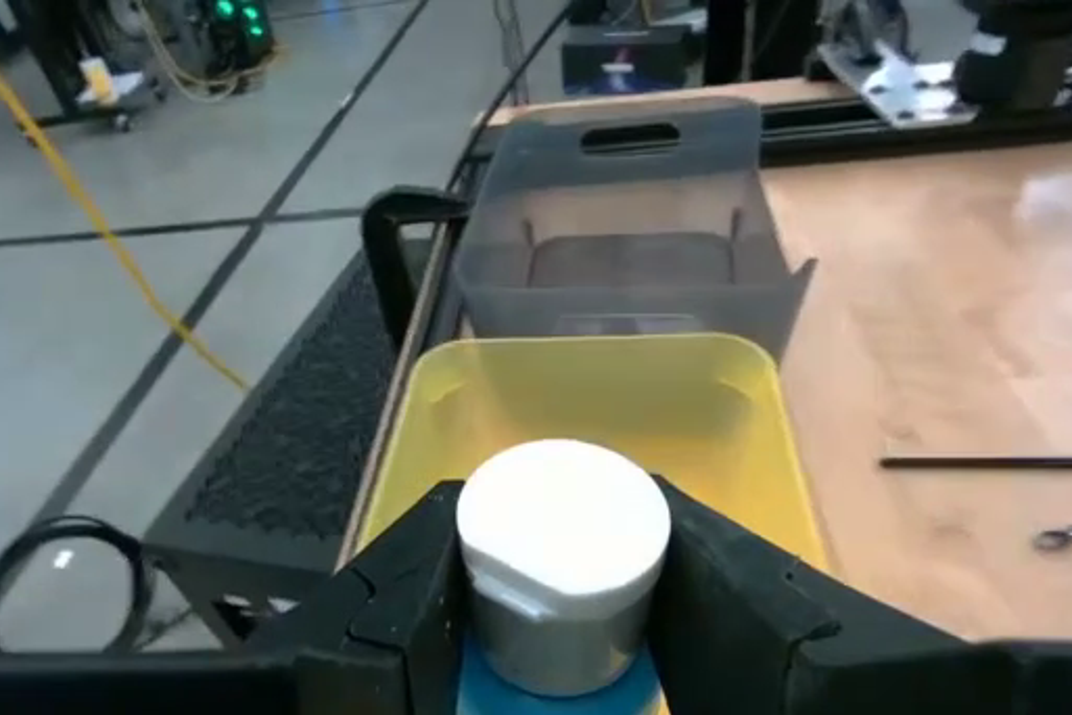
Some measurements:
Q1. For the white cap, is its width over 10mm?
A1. Yes.

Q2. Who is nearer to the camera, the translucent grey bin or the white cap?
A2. The white cap, by the look of it.

